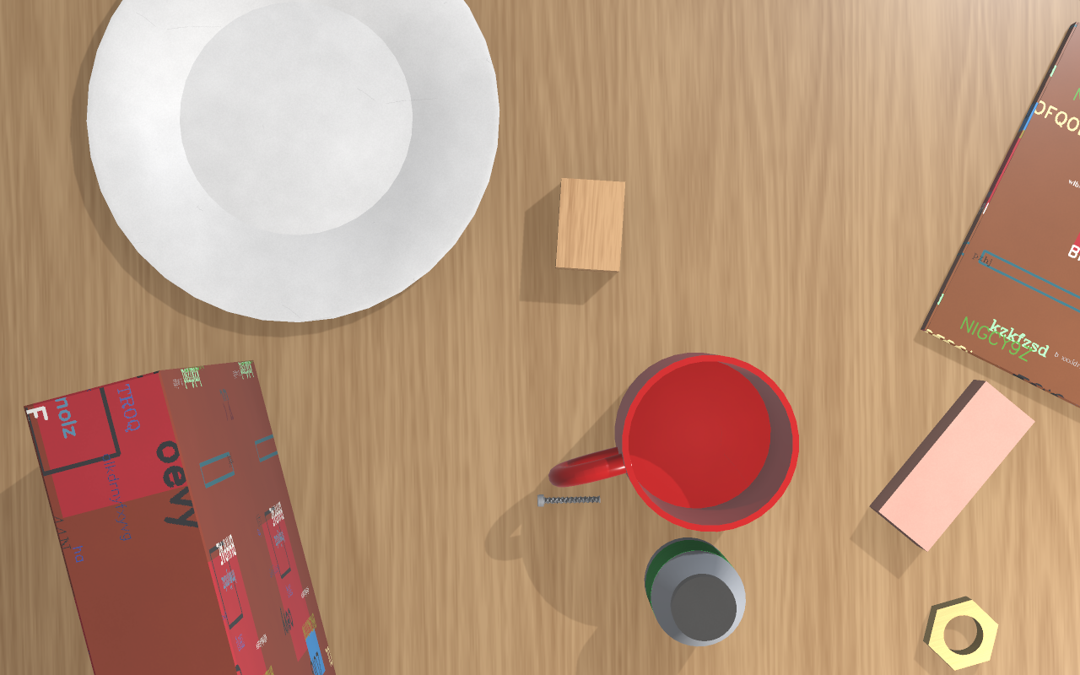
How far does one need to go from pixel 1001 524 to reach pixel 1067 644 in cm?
7.1

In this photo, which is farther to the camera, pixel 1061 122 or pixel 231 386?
pixel 1061 122

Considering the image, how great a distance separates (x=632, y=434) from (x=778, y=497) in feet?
0.406

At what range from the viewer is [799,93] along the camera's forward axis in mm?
1182

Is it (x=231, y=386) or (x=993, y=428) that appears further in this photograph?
(x=993, y=428)

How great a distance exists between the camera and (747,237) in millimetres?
1183

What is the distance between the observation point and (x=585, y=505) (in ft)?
3.882

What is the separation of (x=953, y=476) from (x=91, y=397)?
463 millimetres

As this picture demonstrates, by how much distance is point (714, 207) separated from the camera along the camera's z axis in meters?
1.183

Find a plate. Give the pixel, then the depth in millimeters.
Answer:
(293, 145), 1178 millimeters

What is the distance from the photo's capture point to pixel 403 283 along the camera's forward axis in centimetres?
116.4

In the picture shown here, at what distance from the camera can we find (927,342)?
1.183 m

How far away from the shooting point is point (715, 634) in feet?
3.496

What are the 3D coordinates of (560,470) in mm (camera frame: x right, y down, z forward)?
(10, 64, 1104)

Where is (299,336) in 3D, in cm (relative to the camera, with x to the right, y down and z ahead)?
(-12.4, -0.1, 118.3)

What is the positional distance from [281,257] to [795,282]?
0.264 m

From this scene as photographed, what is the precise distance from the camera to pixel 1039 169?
116.8 centimetres
